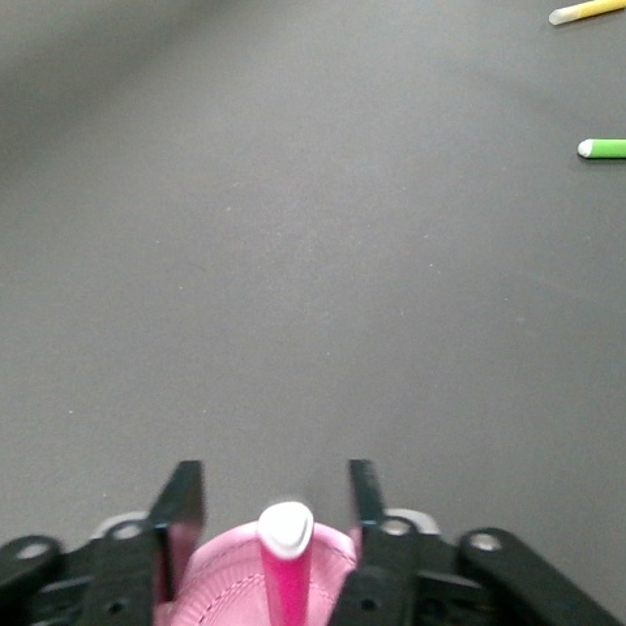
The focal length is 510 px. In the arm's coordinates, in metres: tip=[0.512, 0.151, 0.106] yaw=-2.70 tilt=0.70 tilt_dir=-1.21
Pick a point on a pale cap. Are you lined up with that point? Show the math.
Pale cap: at (286, 526)
Where the gripper would land if lowered vertically: (276, 511)
Offset right in the picture ≈ 0.003 m
Offset up in the picture ≈ -0.005 m
Picture right, in the arm's axes = (cos(yaw), sin(yaw)) = (cos(-2.70), sin(-2.70)) = (-0.904, -0.427)
Picture up, in the arm's axes = (-sin(yaw), cos(yaw)) = (0.427, -0.904)
Move = offset right · picture right + offset up · picture up = 0.003 · (-0.904, -0.427) + (-0.005) · (0.427, -0.904) = (-0.005, 0.003) m
Goal = tip + move = (0.512, 0.151) + (-0.005, 0.003) = (0.507, 0.154) m
Distance to move = √((-0.005)² + 0.003²) = 0.006 m
Lined up (within 0.02 m)? 0.006 < 0.02, so yes
